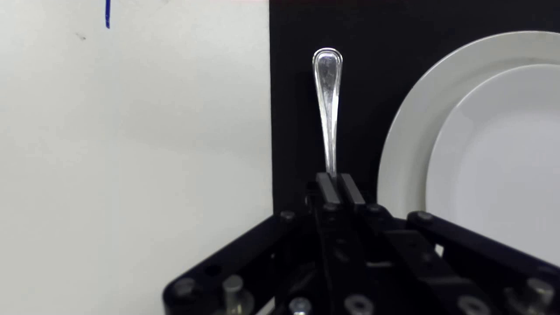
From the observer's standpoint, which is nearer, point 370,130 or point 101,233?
point 101,233

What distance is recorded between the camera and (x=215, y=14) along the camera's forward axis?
198 mm

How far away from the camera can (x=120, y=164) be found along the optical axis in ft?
0.577

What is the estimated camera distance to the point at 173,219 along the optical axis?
174 millimetres

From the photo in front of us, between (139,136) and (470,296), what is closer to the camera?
(470,296)

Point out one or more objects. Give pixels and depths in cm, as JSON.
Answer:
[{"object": "black table mat", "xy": [297, 109], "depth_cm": 19.2}, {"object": "fork", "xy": [327, 83], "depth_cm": 18.6}]

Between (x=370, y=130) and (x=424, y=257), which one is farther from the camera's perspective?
(x=370, y=130)

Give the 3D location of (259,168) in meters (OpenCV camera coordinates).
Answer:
(-0.010, 0.007, 0.184)

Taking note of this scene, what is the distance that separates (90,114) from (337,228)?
16.0cm

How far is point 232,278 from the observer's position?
87 mm

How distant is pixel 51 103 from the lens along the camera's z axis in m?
0.178

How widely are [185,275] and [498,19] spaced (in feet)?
0.880

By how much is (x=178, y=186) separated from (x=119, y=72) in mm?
80

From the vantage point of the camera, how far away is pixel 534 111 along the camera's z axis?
0.647 ft

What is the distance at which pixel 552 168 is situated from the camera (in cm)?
19.4

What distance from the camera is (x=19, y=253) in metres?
0.163

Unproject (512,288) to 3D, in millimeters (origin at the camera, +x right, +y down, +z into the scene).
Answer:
(72, 40, 92)

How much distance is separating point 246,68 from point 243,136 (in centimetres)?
4.5
